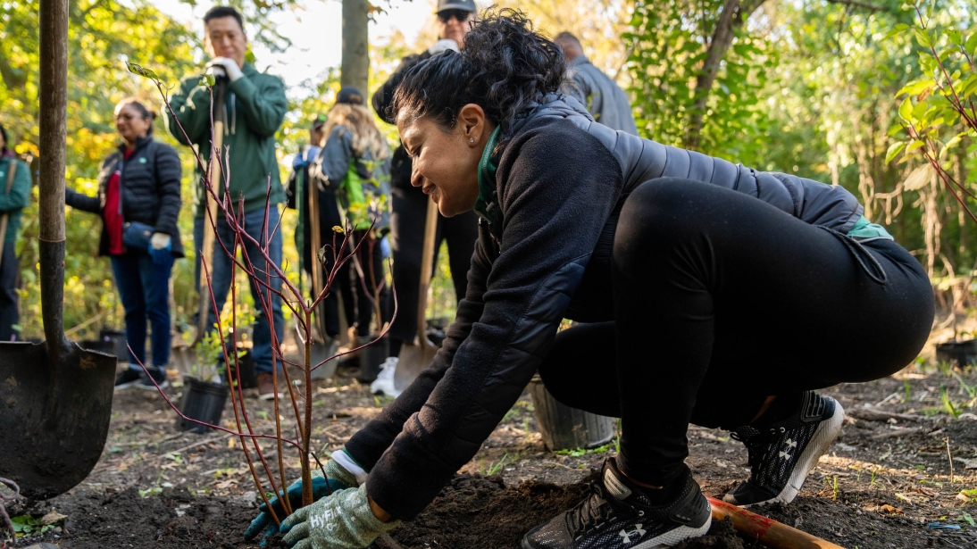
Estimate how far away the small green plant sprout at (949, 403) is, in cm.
279.7
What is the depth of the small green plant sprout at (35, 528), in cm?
186.6
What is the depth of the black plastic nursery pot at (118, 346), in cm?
668.4
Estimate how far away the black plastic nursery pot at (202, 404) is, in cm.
342.6
